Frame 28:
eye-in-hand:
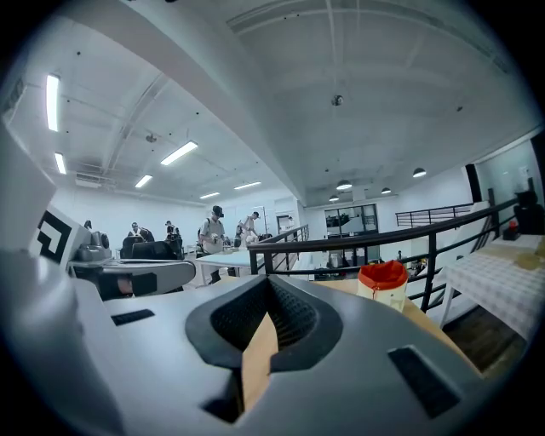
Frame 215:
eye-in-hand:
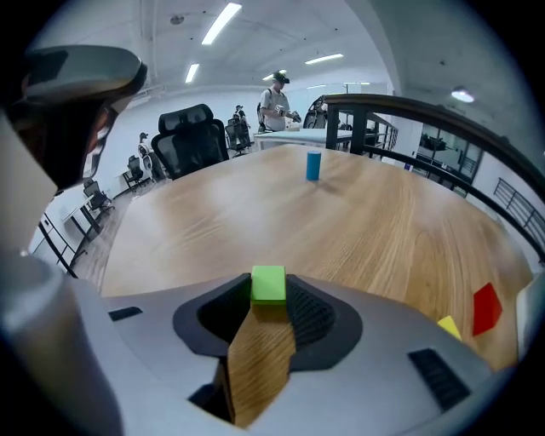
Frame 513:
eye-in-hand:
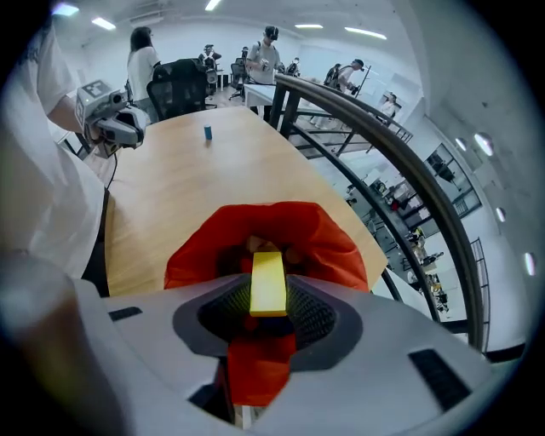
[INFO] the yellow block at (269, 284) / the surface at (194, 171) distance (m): 0.4
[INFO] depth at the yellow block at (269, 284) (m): 0.1
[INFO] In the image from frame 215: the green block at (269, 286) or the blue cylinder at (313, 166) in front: green block
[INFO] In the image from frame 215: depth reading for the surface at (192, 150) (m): 0.8
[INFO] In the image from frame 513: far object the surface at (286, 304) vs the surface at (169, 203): surface at (169, 203)
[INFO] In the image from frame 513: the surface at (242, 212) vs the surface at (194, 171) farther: surface at (194, 171)
